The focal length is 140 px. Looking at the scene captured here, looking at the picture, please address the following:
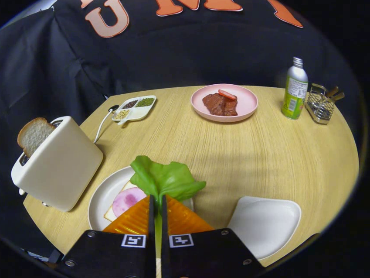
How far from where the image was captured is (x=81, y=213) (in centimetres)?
21.9

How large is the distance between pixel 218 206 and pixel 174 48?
0.68 metres

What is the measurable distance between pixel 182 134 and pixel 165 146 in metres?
0.06

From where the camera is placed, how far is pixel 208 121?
391mm

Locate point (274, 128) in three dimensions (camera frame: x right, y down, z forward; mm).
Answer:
(236, -30, 322)

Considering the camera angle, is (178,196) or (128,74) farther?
(128,74)

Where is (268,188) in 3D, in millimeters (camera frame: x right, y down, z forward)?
(164, 103, 222)

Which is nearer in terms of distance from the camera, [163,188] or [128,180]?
[163,188]

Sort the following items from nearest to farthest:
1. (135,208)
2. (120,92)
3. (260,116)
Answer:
(135,208), (260,116), (120,92)

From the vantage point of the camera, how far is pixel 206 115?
0.37 m

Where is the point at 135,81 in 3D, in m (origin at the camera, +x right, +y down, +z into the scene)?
(-0.287, -0.403, 0.763)

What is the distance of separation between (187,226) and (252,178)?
206 mm

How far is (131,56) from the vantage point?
0.62 meters

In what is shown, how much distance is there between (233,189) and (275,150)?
0.14 meters

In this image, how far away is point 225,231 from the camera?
7.0 centimetres

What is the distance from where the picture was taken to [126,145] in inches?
14.83

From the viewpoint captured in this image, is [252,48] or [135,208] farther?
[252,48]

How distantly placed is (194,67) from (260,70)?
0.994ft

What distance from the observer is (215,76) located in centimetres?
58.6

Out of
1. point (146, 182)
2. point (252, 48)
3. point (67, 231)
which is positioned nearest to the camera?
point (146, 182)

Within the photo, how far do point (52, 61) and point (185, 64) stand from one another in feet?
2.94

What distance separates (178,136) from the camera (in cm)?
36.9

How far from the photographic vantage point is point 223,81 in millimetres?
595
